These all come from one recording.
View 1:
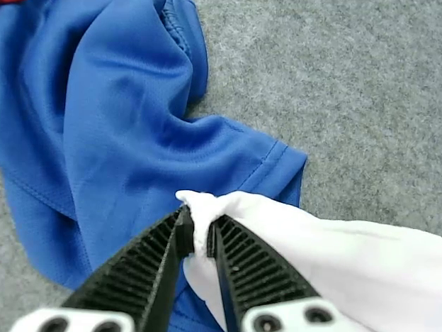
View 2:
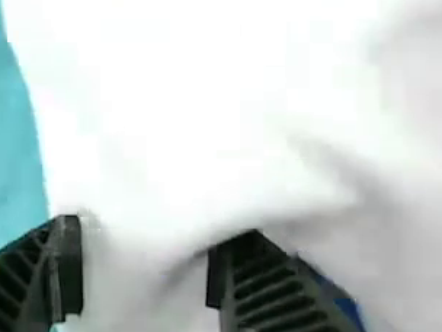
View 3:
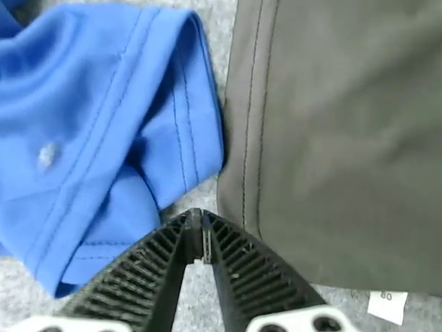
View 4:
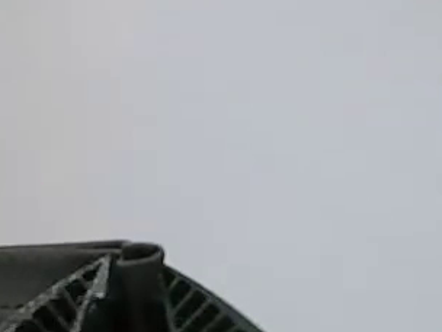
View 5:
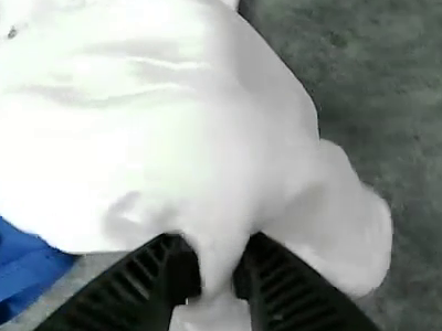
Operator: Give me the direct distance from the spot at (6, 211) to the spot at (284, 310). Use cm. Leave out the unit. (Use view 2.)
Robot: 10.7
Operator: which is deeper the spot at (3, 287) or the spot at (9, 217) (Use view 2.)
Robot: spot at (9, 217)
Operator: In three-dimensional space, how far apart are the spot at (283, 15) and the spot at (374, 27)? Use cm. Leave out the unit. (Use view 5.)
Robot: 4.7
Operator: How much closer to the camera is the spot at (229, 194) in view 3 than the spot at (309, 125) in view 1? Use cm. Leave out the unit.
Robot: 3.9
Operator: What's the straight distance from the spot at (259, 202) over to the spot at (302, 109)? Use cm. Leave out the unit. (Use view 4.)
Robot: 8.8
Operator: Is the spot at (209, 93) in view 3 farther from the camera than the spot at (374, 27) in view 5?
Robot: nope
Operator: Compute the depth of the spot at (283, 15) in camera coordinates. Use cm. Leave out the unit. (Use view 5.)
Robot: 25.7
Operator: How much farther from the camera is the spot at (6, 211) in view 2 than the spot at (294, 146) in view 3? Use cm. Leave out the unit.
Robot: 2.5
